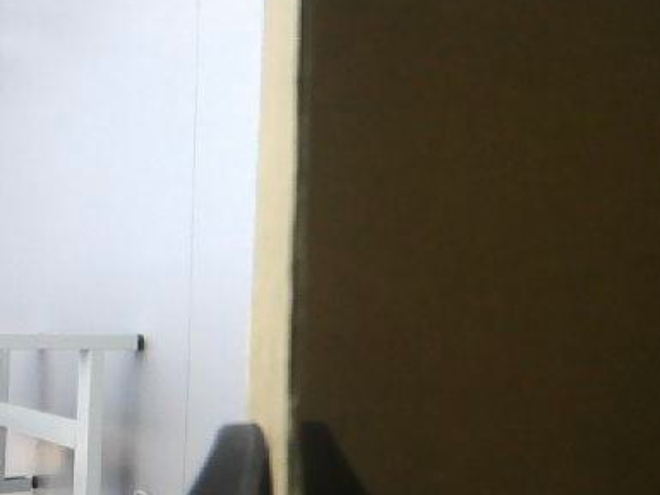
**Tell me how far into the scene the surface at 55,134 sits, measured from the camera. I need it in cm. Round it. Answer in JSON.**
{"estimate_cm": 327}

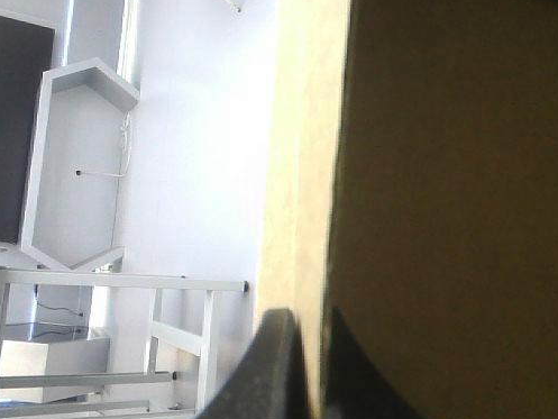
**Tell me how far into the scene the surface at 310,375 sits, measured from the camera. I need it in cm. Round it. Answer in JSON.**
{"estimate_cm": 9}

